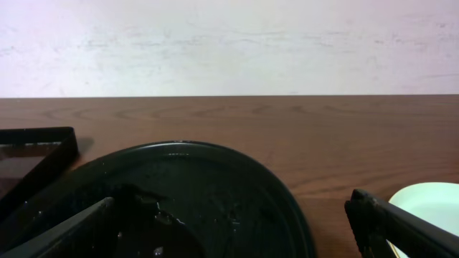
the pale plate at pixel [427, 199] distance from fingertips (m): 0.32
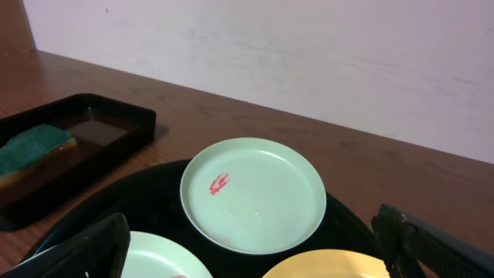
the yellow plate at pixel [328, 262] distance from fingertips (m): 0.20
